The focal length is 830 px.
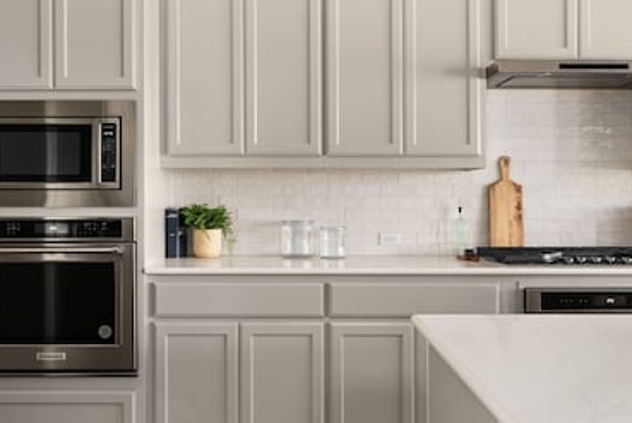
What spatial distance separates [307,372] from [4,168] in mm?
1638

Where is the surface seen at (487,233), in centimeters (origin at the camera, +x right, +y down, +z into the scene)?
(92, 12, 450)

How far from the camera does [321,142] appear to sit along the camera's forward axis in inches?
161

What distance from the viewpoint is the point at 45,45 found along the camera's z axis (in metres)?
3.67

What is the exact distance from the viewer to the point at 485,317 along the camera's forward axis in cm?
230

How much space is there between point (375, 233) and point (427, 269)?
2.32ft

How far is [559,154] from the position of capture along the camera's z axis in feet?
14.7

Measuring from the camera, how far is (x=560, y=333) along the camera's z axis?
6.63 feet

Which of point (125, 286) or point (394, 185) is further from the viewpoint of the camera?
point (394, 185)

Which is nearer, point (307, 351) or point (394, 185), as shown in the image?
point (307, 351)

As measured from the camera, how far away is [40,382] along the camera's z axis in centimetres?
372

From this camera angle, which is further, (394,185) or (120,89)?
(394,185)

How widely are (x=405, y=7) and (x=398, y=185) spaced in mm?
954

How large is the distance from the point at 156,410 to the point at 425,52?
83.6 inches

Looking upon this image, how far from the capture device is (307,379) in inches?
151

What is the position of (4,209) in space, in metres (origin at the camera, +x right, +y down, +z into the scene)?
(-1.38, -0.01, 3.68)

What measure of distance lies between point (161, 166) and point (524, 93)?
1960 millimetres

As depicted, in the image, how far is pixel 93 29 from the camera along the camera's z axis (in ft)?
12.0

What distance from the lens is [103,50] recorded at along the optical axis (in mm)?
3681

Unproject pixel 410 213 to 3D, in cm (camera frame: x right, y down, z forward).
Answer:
(51, 1, 448)

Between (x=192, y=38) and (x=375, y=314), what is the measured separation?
160 centimetres
